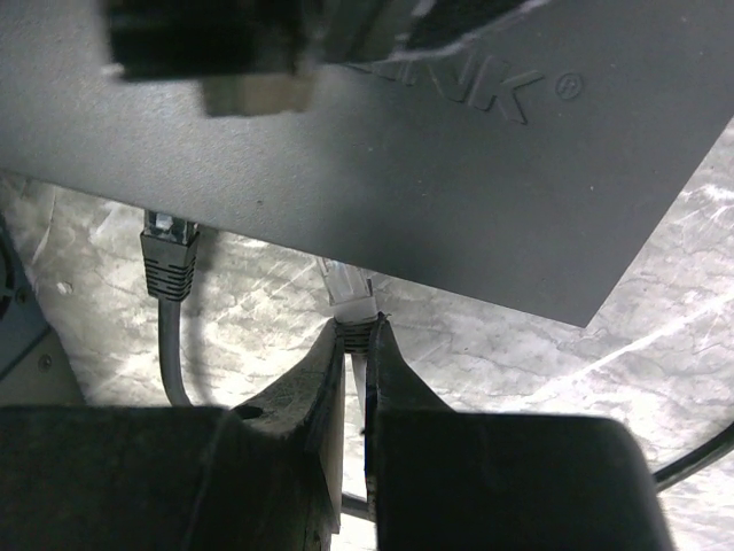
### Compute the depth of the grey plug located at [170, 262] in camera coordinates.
4.6 inches

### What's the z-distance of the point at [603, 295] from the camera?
4.6 inches

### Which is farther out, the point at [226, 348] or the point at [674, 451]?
The point at [674, 451]

